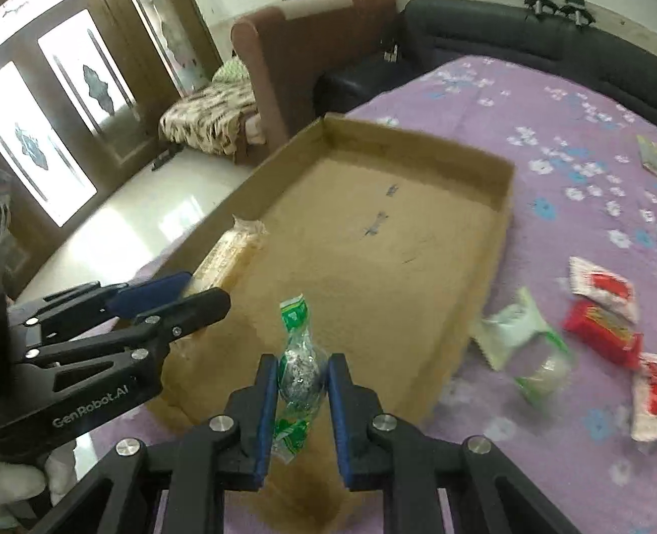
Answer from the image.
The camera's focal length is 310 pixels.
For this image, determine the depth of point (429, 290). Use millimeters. 203 millimeters
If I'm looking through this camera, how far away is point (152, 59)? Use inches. 80.0 inches
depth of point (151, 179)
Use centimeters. 226.6 centimeters
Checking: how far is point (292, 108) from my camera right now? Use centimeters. 123.7 centimeters
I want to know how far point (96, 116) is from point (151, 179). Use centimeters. 85.2 centimeters
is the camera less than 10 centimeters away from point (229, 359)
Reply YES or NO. NO
